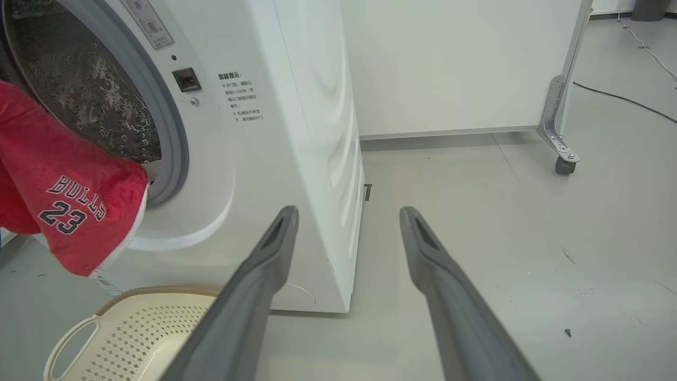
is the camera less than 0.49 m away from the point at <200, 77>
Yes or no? Yes.
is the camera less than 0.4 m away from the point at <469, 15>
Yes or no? No.
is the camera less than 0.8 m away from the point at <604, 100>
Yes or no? No.
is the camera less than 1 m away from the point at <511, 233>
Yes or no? Yes.
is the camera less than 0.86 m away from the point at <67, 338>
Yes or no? Yes.
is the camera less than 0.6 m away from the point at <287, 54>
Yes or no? Yes.
